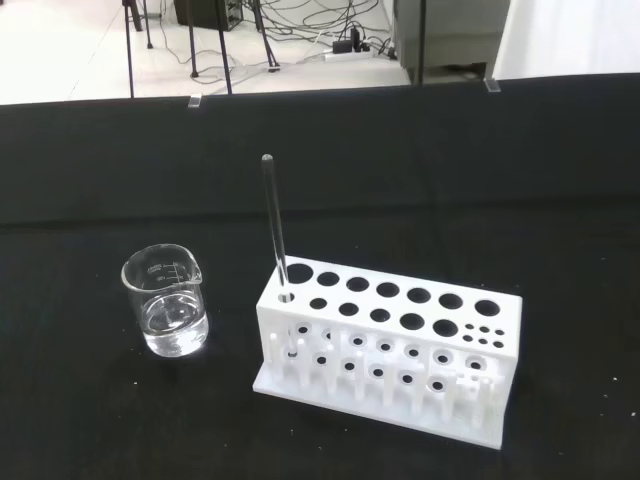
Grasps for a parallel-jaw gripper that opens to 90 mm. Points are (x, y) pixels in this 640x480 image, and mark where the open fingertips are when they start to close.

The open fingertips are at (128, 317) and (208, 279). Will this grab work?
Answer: Yes

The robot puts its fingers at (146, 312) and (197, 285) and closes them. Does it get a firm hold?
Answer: No

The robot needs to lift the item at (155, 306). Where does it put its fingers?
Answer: [[117, 301], [209, 274]]

